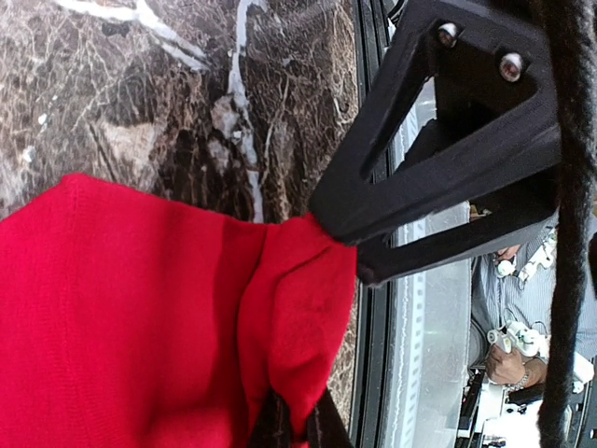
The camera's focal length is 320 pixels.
the camera and point <404, 254> more than 70mm apart? Return a boolean.
true
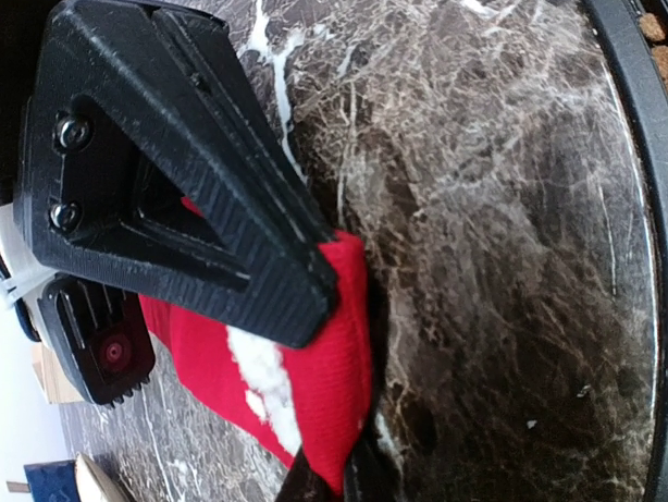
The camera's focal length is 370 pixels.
the camera and point <199, 249> more than 40mm apart? Return a boolean.
true
